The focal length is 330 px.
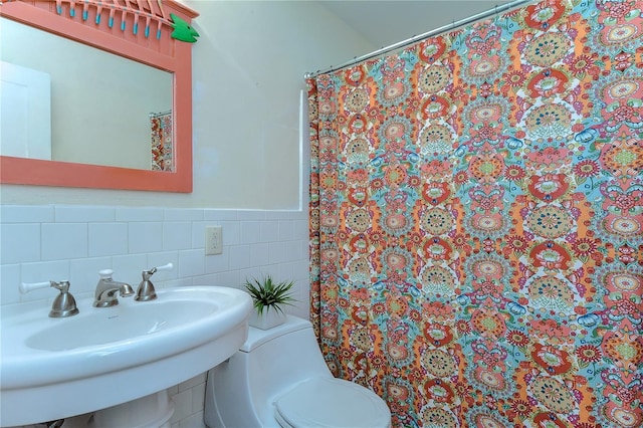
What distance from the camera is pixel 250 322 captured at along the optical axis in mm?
1344

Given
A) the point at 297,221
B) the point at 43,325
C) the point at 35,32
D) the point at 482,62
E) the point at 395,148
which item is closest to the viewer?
the point at 43,325

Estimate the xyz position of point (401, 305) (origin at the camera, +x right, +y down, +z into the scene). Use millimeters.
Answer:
(342, 393, 1406)

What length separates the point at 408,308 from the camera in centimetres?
138

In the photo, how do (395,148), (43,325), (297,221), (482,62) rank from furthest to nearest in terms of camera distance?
(297,221) > (395,148) > (482,62) > (43,325)

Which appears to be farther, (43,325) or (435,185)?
(435,185)

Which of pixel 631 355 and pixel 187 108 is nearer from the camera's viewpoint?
pixel 631 355

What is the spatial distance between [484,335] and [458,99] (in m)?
0.87

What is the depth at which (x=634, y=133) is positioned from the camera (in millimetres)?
938

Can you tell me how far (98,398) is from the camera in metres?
0.59

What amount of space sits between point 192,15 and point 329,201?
0.96 metres

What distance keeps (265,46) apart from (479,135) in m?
1.04

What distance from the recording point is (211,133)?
4.33 ft

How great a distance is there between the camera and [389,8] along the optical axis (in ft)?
6.02

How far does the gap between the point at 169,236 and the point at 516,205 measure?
47.7 inches

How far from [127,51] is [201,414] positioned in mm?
1347

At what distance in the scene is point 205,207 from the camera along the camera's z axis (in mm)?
1297

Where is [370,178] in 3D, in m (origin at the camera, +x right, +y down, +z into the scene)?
(0.22, -0.16, 1.50)

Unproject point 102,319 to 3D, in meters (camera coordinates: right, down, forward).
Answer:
(-0.60, 0.29, 0.90)

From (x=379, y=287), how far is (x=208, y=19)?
1.34 m

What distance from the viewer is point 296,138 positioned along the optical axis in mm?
1694

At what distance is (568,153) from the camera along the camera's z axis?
1.03 metres

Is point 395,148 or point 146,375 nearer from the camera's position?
point 146,375
